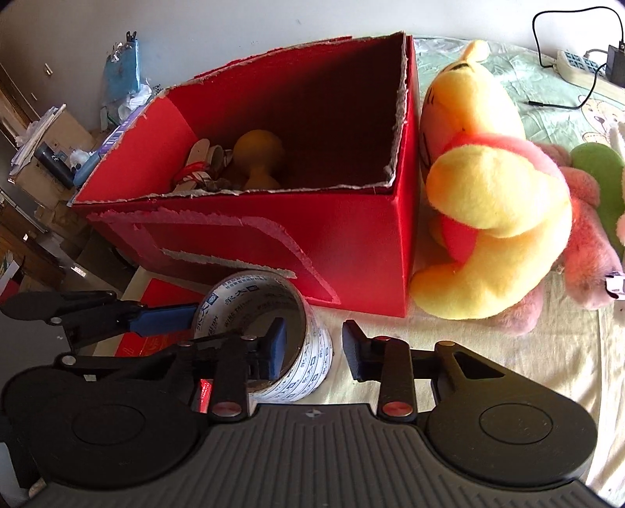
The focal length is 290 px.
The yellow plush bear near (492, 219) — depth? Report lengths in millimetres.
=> 97mm
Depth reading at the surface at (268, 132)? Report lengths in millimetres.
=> 285mm
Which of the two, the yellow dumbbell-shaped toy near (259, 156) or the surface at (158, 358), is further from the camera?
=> the yellow dumbbell-shaped toy near (259, 156)
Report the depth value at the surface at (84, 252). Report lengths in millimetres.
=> 996mm
